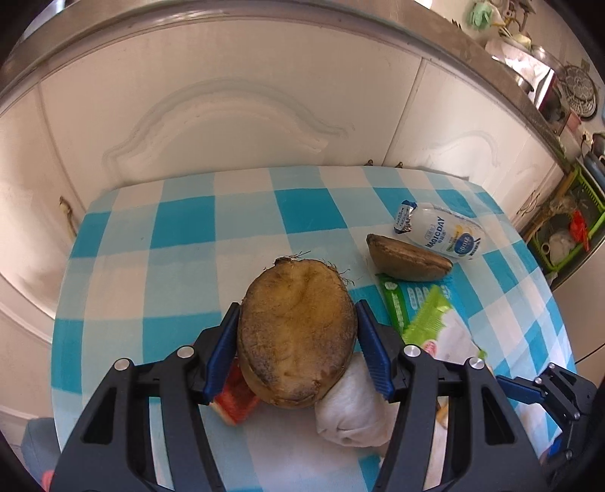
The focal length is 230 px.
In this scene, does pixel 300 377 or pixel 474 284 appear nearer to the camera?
pixel 300 377

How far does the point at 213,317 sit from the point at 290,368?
6.9 cm

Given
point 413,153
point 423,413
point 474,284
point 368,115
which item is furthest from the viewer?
point 413,153

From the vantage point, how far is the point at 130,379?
5.3 centimetres

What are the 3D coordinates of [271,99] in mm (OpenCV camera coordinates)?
(-26, -139, 185)

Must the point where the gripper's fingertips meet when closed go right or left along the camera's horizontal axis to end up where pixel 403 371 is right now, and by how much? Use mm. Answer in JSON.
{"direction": "right", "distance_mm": 37}

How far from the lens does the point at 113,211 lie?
0.173 metres

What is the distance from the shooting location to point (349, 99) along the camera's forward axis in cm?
20.2

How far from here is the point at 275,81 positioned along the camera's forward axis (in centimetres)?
17.1

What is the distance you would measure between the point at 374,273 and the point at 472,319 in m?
0.107

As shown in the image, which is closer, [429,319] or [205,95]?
[429,319]

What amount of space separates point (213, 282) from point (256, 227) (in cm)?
6.0

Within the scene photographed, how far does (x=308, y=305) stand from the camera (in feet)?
0.377

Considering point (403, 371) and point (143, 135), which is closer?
point (403, 371)

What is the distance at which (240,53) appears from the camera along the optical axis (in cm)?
14.0

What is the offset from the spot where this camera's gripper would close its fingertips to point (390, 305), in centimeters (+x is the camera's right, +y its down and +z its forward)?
(6.4, 0.6, 2.0)

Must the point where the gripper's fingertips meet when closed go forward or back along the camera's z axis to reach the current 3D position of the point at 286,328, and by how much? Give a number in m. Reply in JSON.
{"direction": "back", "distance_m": 0.027}

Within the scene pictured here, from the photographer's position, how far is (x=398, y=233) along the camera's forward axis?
0.629 ft

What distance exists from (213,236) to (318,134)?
15.4cm

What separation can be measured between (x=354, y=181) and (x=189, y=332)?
0.220 metres

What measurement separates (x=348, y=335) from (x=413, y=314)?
0.069 metres

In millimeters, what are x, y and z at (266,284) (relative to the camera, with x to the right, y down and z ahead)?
(-18, 20, 124)

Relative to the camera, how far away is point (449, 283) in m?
0.164

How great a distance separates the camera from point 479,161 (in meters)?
0.320

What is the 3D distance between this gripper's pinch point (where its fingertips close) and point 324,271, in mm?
26

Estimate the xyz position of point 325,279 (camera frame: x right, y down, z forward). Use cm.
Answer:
(1.5, 1.8, 12.9)

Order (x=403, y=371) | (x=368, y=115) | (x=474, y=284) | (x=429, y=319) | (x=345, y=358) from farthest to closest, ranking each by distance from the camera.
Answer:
(x=368, y=115) > (x=474, y=284) > (x=429, y=319) > (x=345, y=358) > (x=403, y=371)
